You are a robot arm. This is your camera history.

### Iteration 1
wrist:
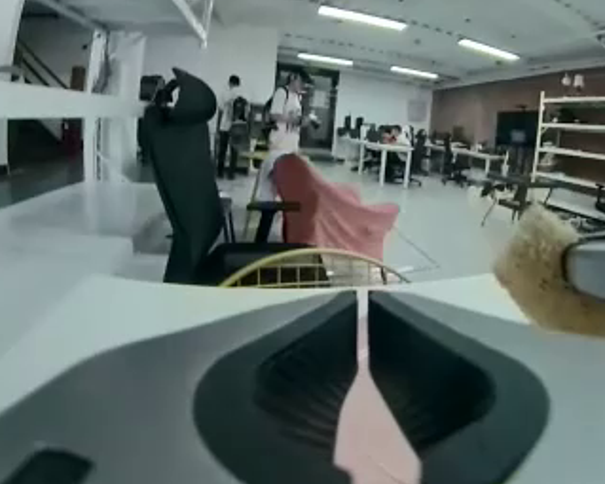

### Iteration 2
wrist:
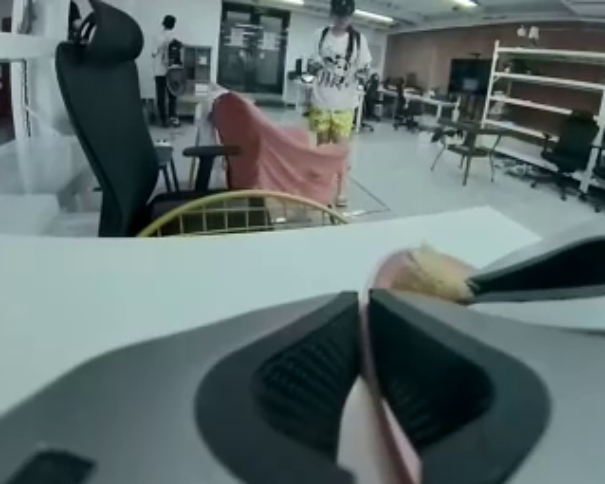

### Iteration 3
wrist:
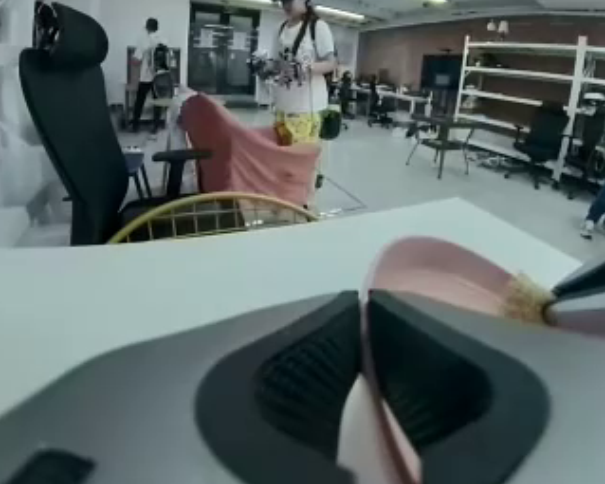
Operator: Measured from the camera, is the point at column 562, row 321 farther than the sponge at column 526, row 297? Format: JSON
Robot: {"answer": false}
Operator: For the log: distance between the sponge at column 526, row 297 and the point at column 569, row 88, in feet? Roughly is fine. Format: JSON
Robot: {"answer_ft": 16}
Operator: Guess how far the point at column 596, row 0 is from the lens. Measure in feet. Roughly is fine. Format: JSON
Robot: {"answer_ft": 5}
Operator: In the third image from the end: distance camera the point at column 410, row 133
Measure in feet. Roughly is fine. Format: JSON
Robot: {"answer_ft": 15}
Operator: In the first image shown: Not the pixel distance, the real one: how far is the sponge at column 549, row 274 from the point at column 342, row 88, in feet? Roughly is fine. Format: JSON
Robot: {"answer_ft": 17}
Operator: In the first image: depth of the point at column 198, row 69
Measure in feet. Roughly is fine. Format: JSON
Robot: {"answer_ft": 14}
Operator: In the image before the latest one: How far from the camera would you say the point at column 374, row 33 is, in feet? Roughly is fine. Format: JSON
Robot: {"answer_ft": 14}
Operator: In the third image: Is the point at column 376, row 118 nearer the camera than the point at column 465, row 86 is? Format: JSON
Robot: {"answer": false}
